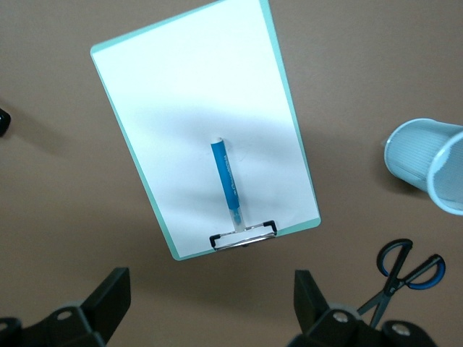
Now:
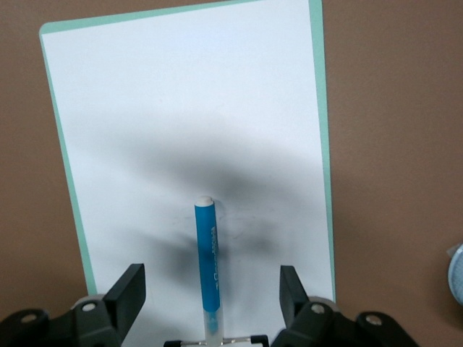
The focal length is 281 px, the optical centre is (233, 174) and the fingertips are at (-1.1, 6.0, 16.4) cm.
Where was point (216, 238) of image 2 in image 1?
[228, 162]
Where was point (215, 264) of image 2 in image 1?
[231, 178]
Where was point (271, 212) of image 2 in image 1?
[260, 140]
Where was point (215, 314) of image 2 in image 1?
[237, 210]
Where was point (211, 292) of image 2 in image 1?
[232, 197]
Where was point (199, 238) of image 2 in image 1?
[217, 164]
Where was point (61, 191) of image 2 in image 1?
[127, 156]
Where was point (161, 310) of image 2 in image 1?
[203, 217]
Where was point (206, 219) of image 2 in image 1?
[219, 150]
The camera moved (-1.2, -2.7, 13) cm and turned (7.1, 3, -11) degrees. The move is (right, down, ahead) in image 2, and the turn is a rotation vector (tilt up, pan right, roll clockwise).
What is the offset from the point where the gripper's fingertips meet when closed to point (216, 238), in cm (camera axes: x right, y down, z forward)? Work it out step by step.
Same point in image 1: (228, 162)
Lens distortion: small
With the camera's turn undone = (228, 162) rotated by (-7.1, -3, 11) degrees = (212, 195)
Parallax in y = 195 - 238 = -43 px
Pixels from centre = 195 - 174 = 21 px
Depth = (focal length * move down - pixels from centre * move ahead) / parallax = (281 * (-2.7) - 21 * 13) / (-43) = (-758.7 - 273) / (-43) = -1031.7 / (-43) = 24.0 cm
Right of the camera = (x - centre x) * depth / focal length = (216 - 233) * 24.0 / 281 = -1.5 cm
Down from the camera = (y - centre y) * depth / focal length = (238 - 174) * 24.0 / 281 = 5.5 cm
From the fingertips = (right, down, depth) - fingertips = (-1.5, 5.5, 24.0) - (-1.1, 6.0, 16.4) = (-0.4, -0.5, 7.6) cm
Between the fingers? no
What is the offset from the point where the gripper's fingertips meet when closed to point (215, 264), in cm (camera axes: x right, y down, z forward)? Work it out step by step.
Same point in image 1: (231, 178)
Lens distortion: small
With the camera's turn undone = (231, 178) rotated by (-7.1, -3, 11) degrees = (212, 211)
Parallax in y = 211 - 264 = -53 px
Pixels from centre = 211 - 174 = 37 px
Depth = (focal length * move down - pixels from centre * move ahead) / parallax = (281 * (-2.7) - 37 * 13) / (-53) = (-758.7 - 481) / (-53) = -1239.7 / (-53) = 23.4 cm
Right of the camera = (x - centre x) * depth / focal length = (215 - 233) * 23.4 / 281 = -1.5 cm
Down from the camera = (y - centre y) * depth / focal length = (264 - 174) * 23.4 / 281 = 7.5 cm
From the fingertips = (right, down, depth) - fingertips = (-1.5, 7.5, 23.4) - (-1.1, 6.0, 16.4) = (-0.4, 1.5, 7.0) cm
Between the fingers? no
